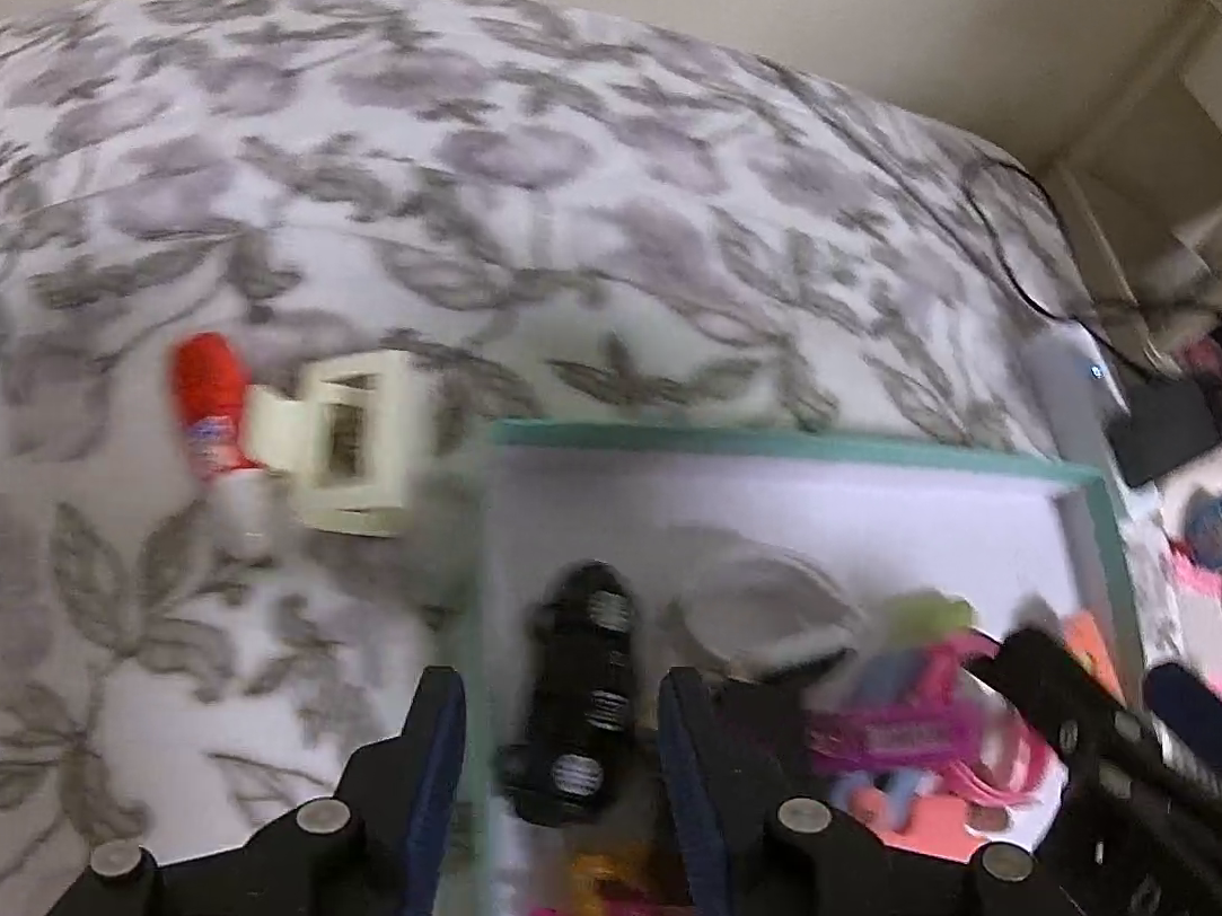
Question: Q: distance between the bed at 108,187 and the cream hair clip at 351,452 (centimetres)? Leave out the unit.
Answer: 19.0

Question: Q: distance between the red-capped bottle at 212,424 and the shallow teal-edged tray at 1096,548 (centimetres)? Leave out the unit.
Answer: 37.3

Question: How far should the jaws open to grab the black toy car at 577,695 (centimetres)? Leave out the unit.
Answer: 3.0

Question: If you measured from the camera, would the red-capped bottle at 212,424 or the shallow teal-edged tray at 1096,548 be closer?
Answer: red-capped bottle

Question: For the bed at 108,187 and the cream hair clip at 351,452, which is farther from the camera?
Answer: bed

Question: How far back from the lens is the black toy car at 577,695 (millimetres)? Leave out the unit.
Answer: 175

